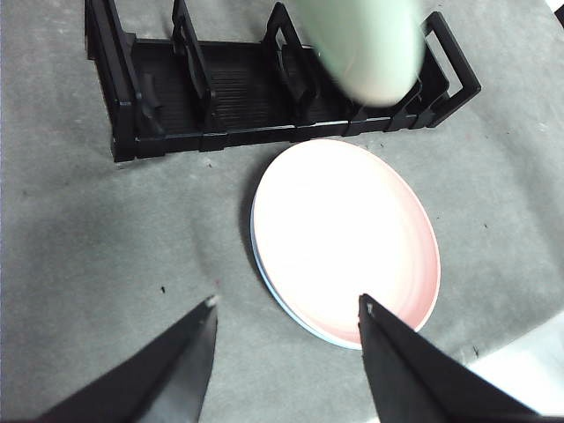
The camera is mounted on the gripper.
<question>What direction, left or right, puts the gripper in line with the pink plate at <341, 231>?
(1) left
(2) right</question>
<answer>(2)</answer>
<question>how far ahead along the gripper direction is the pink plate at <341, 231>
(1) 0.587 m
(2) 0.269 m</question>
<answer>(2)</answer>
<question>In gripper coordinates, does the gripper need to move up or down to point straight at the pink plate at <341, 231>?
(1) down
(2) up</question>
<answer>(1)</answer>
